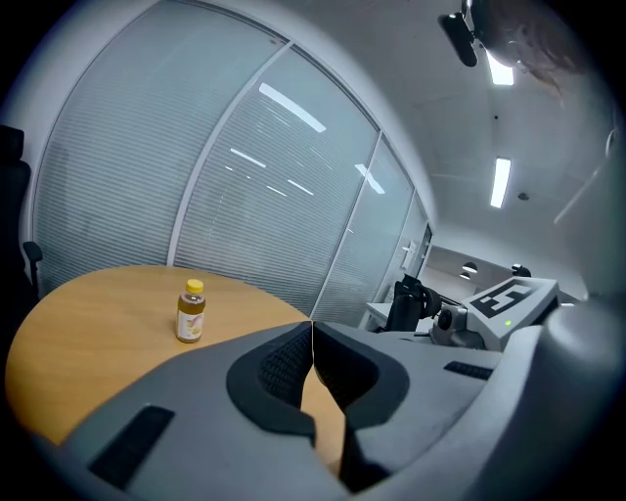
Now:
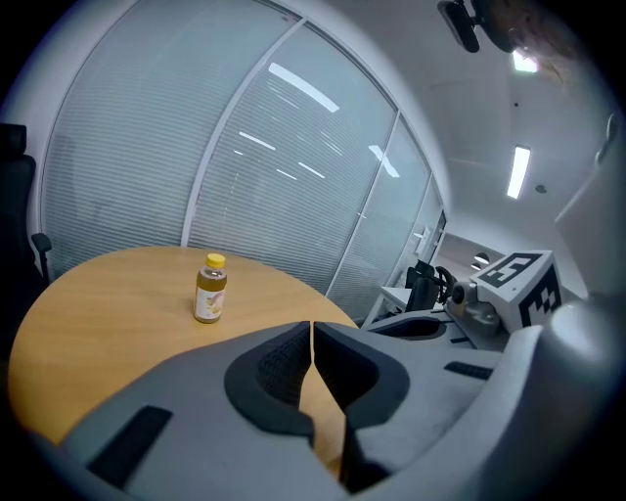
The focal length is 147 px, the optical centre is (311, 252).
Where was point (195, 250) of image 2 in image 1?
[180, 270]
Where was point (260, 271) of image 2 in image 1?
[245, 289]
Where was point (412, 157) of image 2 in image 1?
[398, 174]
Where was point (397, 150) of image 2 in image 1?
[381, 167]
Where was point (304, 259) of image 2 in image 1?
[290, 276]
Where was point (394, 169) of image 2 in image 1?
[379, 185]
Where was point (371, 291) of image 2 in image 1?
[357, 308]
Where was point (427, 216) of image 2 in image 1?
[413, 230]
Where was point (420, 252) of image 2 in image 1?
[406, 266]
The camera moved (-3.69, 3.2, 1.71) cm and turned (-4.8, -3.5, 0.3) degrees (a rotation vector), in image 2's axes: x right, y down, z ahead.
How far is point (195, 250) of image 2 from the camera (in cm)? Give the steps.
Same point in image 1: (180, 270)
Lens distortion: too large to triangulate
Depth by eye ≈ 61.4 cm
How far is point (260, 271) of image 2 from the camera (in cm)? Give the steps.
Same point in image 1: (245, 289)
Lens distortion: small
Corrected for the turn = (245, 289) rotated by (4.8, 3.5, -0.3) degrees = (257, 276)
Disparity in y = 276 - 271 = 5 px, too small to triangulate
Depth by eye ≈ 71.2 cm
